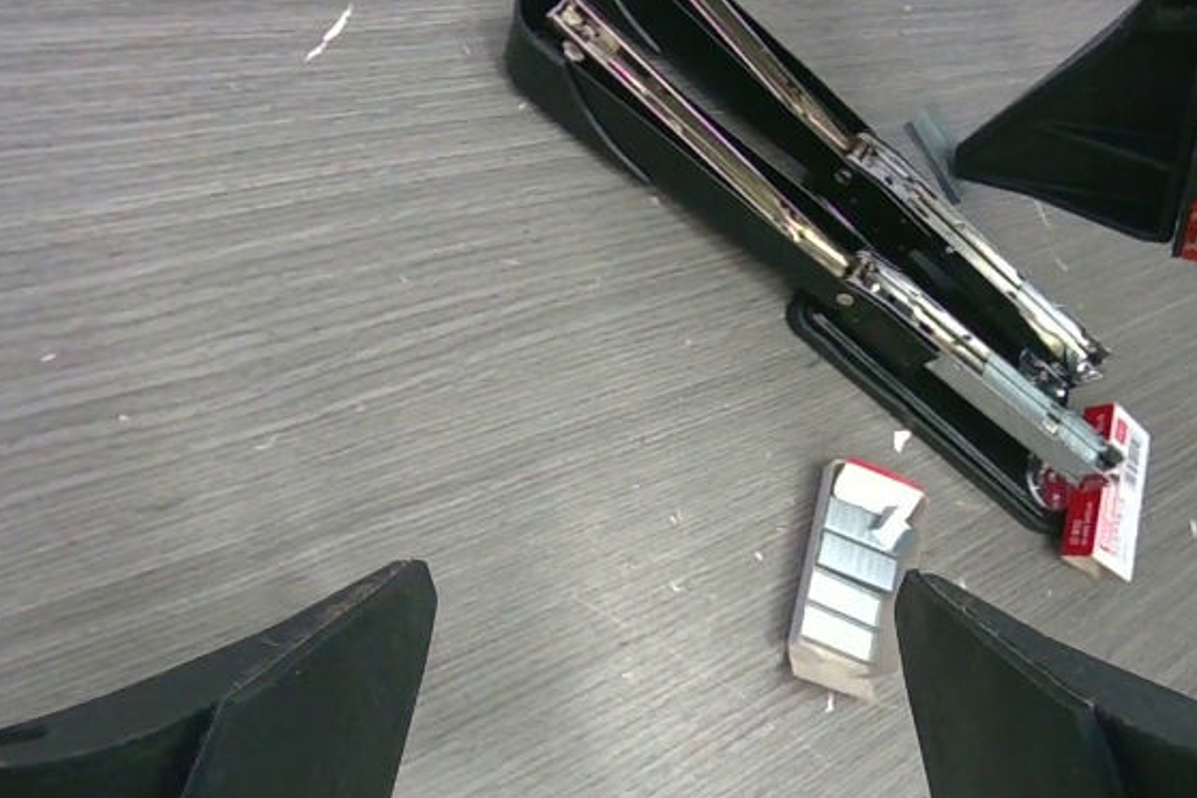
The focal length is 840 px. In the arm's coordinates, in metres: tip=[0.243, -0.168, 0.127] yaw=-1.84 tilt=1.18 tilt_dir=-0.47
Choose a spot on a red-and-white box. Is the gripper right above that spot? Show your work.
Red-and-white box: at (1099, 520)
Going straight down, the gripper lands at: (495, 626)
Error right in the image ≈ 0.240 m
Error up in the image ≈ 0.053 m
Image right, in the arm's axes = (cos(yaw), sin(yaw)) = (cos(-1.84), sin(-1.84)) = (-0.266, -0.964)
Image up, in the arm's axes = (-sin(yaw), cos(yaw)) = (0.964, -0.266)
Move = error right * image right + error up * image up = 0.240 * (-0.266, -0.964) + 0.053 * (0.964, -0.266) = (-0.013, -0.245) m
Target = tip + move = (0.243, -0.168) + (-0.013, -0.245) = (0.230, -0.413) m
Length of the move = sqrt((-0.013)^2 + (-0.245)^2) = 0.245 m
Lined up (within 0.02 m)? 0.245 >= 0.02, so no
